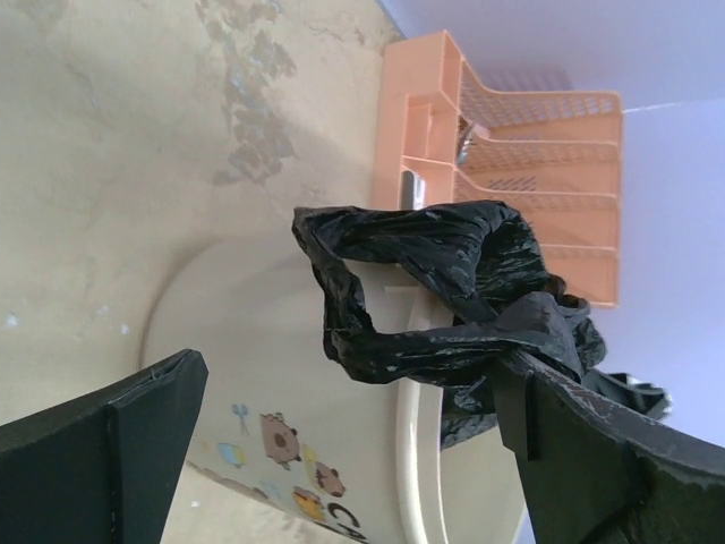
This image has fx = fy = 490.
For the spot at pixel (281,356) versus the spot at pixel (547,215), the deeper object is the spot at pixel (547,215).
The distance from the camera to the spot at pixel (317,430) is 25.4 cm.
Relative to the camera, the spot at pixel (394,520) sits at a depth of 23.7 cm.
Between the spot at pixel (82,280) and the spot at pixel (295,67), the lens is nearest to the spot at pixel (82,280).
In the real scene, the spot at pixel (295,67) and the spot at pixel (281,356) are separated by 34.9 cm, point to point.
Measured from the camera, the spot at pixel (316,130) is 53.7 cm away.
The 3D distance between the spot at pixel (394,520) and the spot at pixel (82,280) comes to 25.0 cm.
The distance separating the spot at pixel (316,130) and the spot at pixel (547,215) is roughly 45.9 cm.
